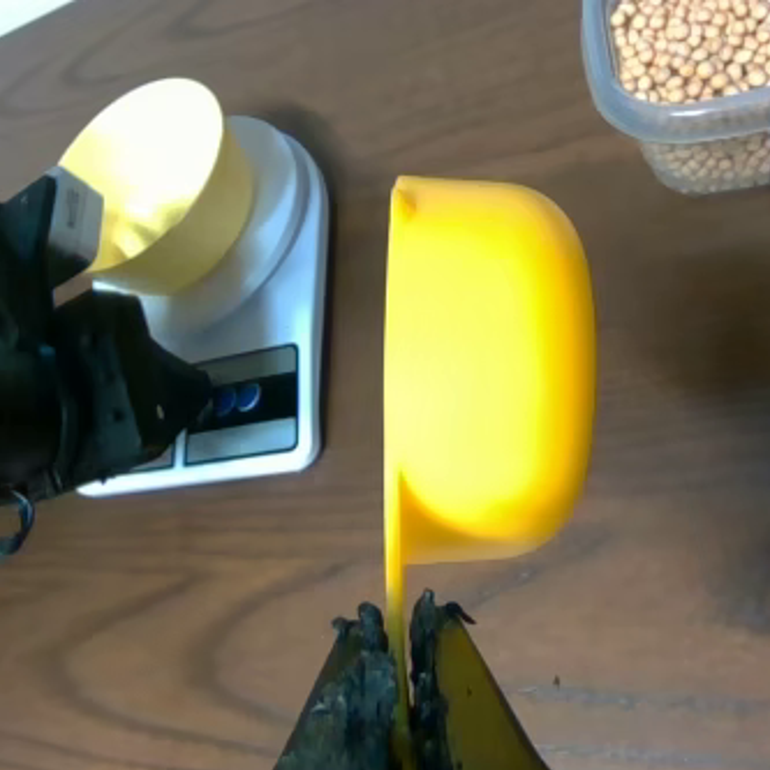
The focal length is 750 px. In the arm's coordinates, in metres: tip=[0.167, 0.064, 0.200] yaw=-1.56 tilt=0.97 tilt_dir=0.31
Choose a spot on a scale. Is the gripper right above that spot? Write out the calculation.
Scale: at (237, 324)
Where the gripper would land: (612, 759)
Gap right in the image ≈ -0.162 m
Gap up in the image ≈ 0.209 m
Image right, in the arm's axes = (cos(yaw), sin(yaw)) = (cos(-1.56), sin(-1.56)) = (0.011, -1.000)
Image up, in the arm's axes = (-sin(yaw), cos(yaw)) = (1.000, 0.011)
Move = gap right * image right + gap up * image up = -0.162 * (0.011, -1.000) + 0.209 * (1.000, 0.011) = (0.207, 0.164) m
Target = tip + move = (0.167, 0.064) + (0.207, 0.164) = (0.374, 0.228) m
Length of the move = sqrt(0.207^2 + 0.164^2) = 0.264 m
Lined up (within 0.02 m)? 0.264 >= 0.02, so no
